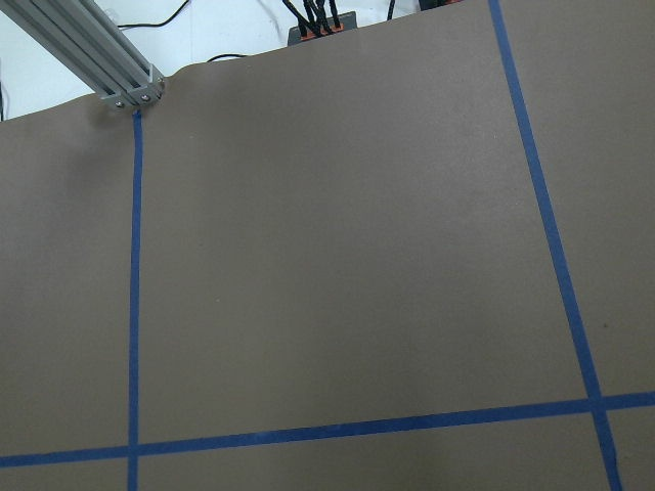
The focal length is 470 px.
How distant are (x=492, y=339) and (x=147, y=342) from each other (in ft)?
1.041

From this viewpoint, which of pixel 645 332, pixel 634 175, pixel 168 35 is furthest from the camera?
pixel 168 35

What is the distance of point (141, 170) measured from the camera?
0.518m

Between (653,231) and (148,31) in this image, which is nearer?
(653,231)

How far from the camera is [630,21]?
435 millimetres

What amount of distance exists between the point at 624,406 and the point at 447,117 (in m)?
0.284

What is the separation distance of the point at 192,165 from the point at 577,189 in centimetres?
37.4

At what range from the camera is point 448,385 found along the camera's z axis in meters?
0.383

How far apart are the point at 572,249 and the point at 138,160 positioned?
17.48 inches

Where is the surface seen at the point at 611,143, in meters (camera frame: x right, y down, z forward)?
(0.245, -0.087, 0.408)

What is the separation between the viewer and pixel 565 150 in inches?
16.35

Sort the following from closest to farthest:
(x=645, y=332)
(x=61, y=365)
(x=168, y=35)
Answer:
(x=645, y=332)
(x=61, y=365)
(x=168, y=35)

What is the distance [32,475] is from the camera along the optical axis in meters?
0.445

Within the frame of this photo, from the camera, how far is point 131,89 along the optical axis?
1.704 feet

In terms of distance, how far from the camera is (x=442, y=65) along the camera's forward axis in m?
0.468

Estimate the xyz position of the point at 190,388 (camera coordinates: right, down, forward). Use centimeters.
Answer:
(-12.6, 13.3, 43.3)

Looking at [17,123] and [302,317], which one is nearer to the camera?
[302,317]

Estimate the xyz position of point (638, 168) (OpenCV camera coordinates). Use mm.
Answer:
(261, -64, 396)

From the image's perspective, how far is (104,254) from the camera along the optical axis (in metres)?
0.498

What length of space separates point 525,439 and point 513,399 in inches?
1.16

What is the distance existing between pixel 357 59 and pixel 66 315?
1.322 ft

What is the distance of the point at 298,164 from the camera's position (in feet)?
1.557

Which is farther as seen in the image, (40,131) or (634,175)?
(40,131)
